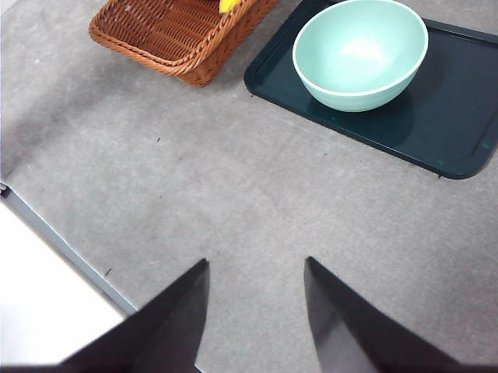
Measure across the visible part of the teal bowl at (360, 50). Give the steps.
True size: about 11.9 cm
Edges: (303, 82), (422, 22)
Apparent size = sqrt((422 - 303)^2 + (82 - 22)^2) = 133 px
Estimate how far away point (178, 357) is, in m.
0.089
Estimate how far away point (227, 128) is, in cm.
39.7
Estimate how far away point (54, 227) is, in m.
0.400
